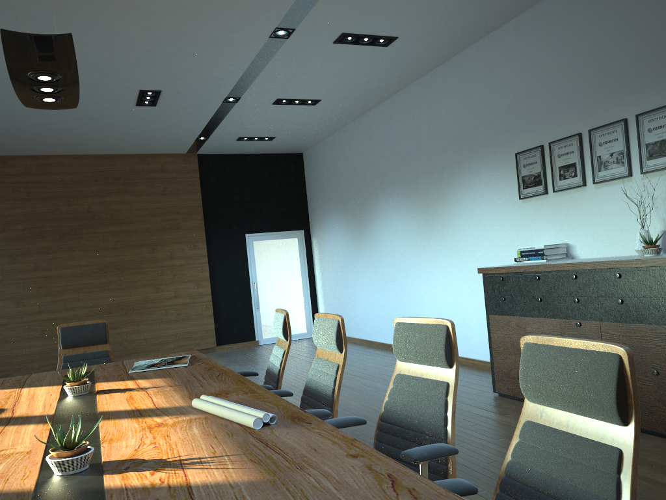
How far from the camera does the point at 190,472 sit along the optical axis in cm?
177

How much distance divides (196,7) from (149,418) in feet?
12.6

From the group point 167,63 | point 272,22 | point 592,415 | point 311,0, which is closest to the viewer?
point 592,415

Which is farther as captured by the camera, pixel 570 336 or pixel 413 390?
pixel 570 336

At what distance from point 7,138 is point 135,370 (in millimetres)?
6264

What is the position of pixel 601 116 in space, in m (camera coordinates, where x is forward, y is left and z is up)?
(5.01, -2.33, 1.39)

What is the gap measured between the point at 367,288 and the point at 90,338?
536 centimetres

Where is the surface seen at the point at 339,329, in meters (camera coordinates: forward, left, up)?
(3.09, -0.04, -0.28)

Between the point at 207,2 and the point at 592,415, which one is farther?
the point at 207,2

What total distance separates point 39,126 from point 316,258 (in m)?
5.38

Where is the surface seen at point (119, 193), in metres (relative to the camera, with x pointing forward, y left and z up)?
(10.13, 3.76, 1.46)

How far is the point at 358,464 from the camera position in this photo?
5.57ft

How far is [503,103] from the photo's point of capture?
612 cm

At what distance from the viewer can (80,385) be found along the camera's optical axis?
10.7 ft

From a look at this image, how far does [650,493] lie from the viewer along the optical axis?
10.2 ft

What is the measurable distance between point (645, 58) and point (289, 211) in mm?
7670

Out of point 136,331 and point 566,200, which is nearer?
point 566,200

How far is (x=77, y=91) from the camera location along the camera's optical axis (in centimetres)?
335

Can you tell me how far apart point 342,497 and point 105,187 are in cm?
970

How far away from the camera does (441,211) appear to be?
24.1ft

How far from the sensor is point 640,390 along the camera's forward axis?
405 centimetres

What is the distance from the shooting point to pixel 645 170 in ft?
15.2

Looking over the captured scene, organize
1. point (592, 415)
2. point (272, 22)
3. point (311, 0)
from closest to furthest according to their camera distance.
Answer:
1. point (592, 415)
2. point (311, 0)
3. point (272, 22)
